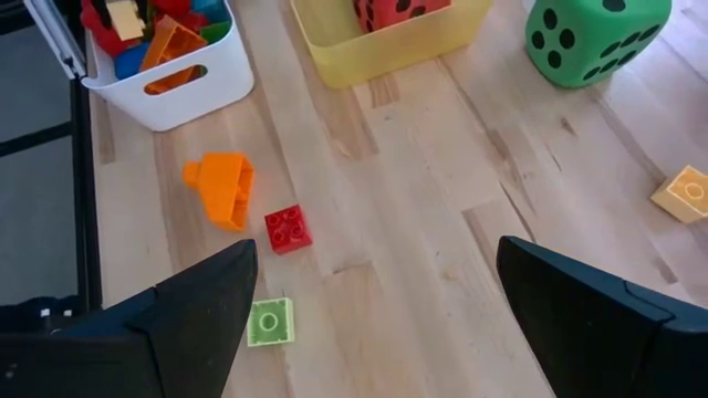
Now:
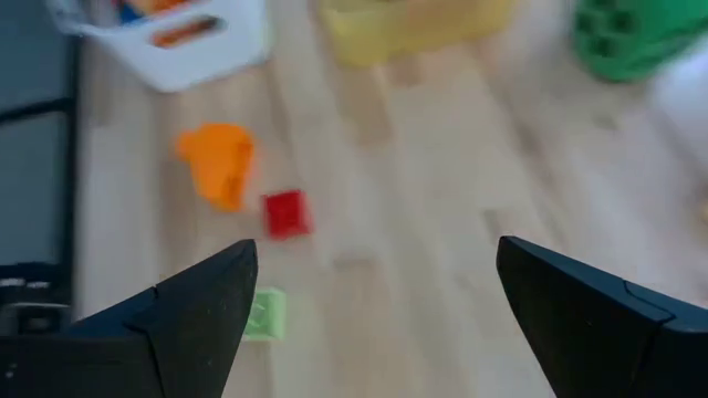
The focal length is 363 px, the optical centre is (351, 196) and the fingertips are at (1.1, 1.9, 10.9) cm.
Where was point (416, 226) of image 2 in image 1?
[405, 230]
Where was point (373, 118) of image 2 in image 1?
[358, 135]
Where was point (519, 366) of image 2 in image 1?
[512, 363]
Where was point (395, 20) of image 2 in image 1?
[370, 48]
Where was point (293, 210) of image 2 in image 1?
[294, 225]
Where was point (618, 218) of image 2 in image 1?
[582, 210]
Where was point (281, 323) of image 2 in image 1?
[291, 327]
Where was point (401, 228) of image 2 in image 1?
[391, 233]
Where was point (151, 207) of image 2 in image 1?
[162, 233]
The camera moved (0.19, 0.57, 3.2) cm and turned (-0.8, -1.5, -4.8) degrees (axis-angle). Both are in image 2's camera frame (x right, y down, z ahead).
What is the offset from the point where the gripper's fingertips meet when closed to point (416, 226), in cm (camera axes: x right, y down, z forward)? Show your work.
In image 1: (405, 230)
Lens distortion: small
With the camera's turn undone = (405, 230) rotated by (0.8, 1.5, 4.8) degrees = (412, 230)
Parallax in x = 412 - 416 = -4 px, too small to triangulate
Depth ≈ 27.7 cm
Right of the camera = (x - centre x) * depth / focal length = (416 - 351) * 27.7 / 363 = 5.0 cm
Down from the camera = (y - centre y) * depth / focal length = (226 - 196) * 27.7 / 363 = 2.3 cm
From the fingertips = (right, down, depth) - fingertips = (5.0, 2.3, 27.7) - (1.1, 1.9, 10.9) = (3.9, 0.4, 16.8) cm
Is that point where the fingertips would close? no
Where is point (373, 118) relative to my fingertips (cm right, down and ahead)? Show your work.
In image 1: (358, 135)
Lens distortion: small
With the camera's turn undone = (358, 135) rotated by (0.8, 1.5, 4.8) degrees = (373, 131)
Parallax in y = 131 - 118 = 13 px
Pixels from centre = 131 - 196 = -65 px
Depth = (focal length * move down - pixels from centre * move ahead) / parallax = (363 * 0.57 - (-65) * 3.2) / 13 = (206.91 - (-208)) / 13 = 414.91 / 13 = 31.9 cm
Right of the camera = (x - centre x) * depth / focal length = (373 - 351) * 31.9 / 363 = 1.9 cm
Down from the camera = (y - centre y) * depth / focal length = (118 - 196) * 31.9 / 363 = -6.9 cm
From the fingertips = (right, down, depth) - fingertips = (1.9, -6.9, 31.9) - (1.1, 1.9, 10.9) = (0.8, -8.8, 21.0) cm
Is that point where the fingertips would close? no
